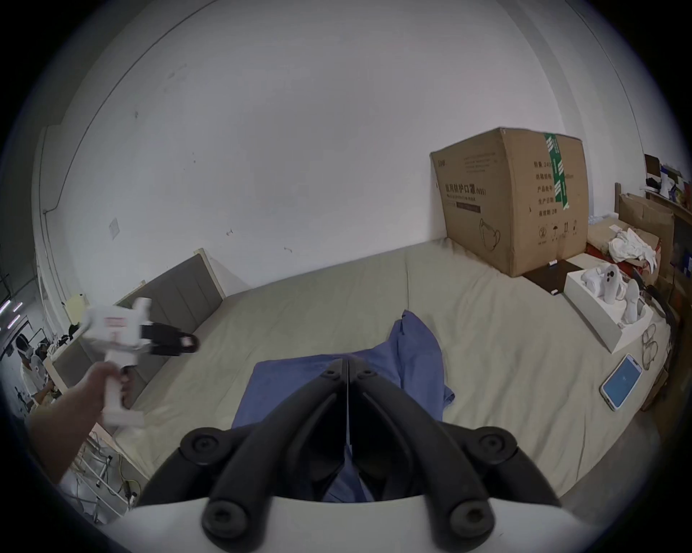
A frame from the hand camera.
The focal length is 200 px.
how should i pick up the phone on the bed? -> grip it gently by its side edges and avoid pressing on the screen.
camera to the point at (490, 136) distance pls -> 43.2 cm
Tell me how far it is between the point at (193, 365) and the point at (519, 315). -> 108.6 cm
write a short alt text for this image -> wrist-camera view of a gripper above blue cloth on a bed against a white wall.
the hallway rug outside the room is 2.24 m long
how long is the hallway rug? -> 2.24 m
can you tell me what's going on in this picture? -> a black gripper is over some crumpled blue fabric on a bed, with a big cardboard box, a phone and other odds and ends to the right and a hand holding a white device on the left.
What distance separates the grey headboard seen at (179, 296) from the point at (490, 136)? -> 152.6 cm
